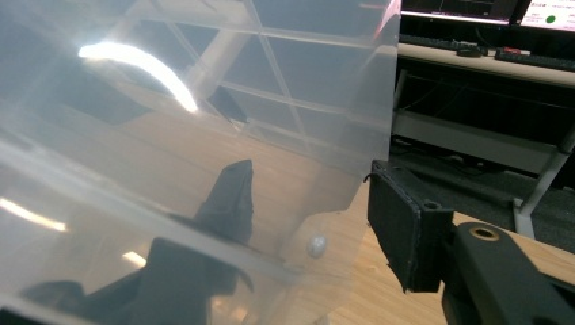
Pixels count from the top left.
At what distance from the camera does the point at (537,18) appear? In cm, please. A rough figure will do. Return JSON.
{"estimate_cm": 118}
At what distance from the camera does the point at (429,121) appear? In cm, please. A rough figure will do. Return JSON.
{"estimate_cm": 158}
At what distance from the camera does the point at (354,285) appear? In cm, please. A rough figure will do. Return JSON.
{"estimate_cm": 32}
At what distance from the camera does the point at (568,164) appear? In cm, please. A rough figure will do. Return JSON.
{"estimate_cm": 168}
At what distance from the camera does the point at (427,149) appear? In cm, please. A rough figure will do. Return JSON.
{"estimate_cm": 201}
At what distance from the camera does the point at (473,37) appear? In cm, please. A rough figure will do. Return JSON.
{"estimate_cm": 135}
